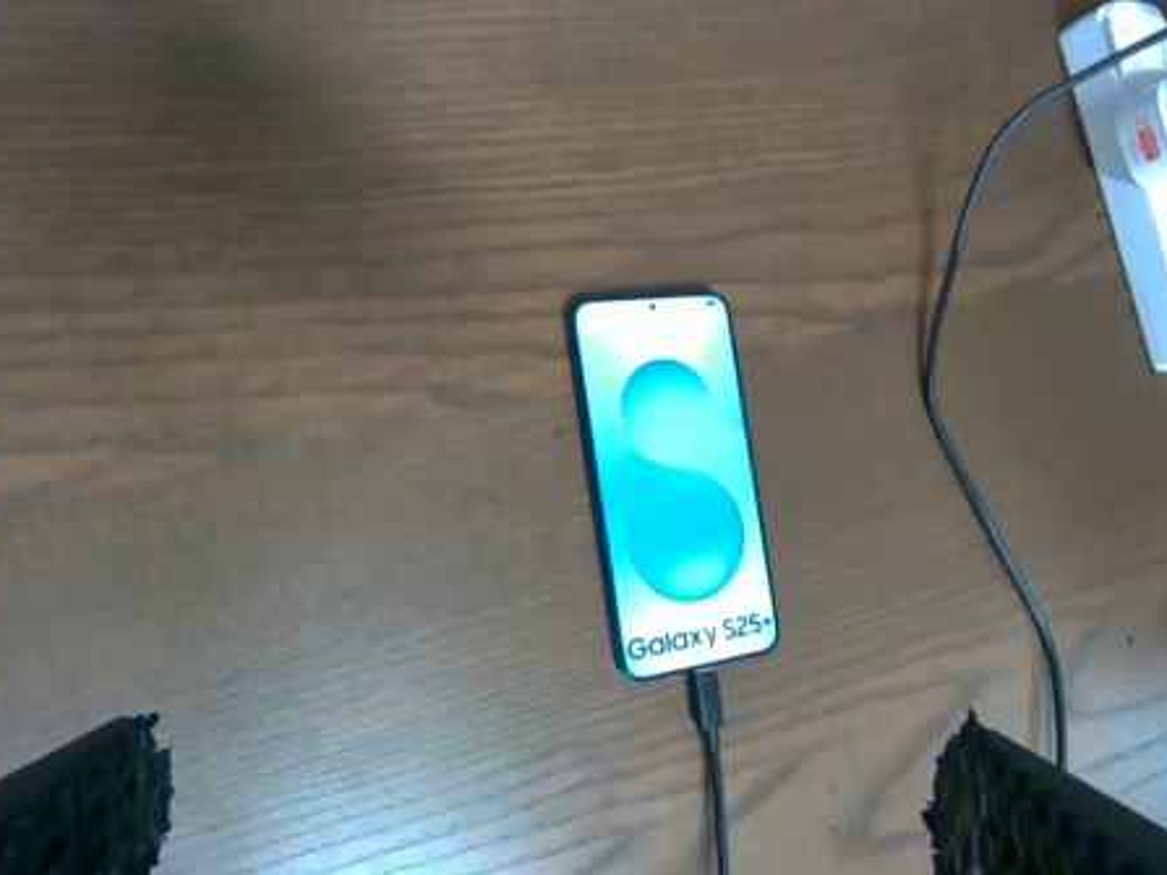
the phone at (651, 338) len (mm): 157
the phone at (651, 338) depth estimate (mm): 359
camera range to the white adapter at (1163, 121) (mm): 425
